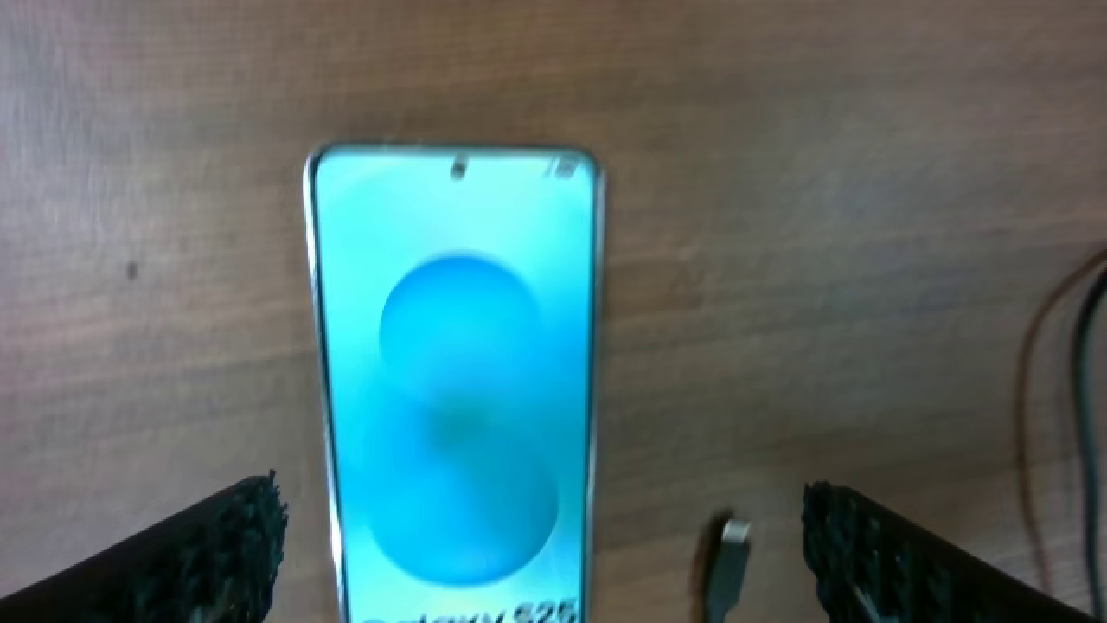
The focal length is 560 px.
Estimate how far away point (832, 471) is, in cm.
18.7
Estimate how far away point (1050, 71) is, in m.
0.172
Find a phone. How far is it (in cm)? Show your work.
Location: (455, 231)
Opposite edges: (322, 384), (594, 384)
Span in the image = 594 - 322 = 272 px
True span: about 7.1 cm
Distance = focal length * true span / span in the image = 560 * 7.1 / 272 = 14.6 cm
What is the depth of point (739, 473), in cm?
18.0
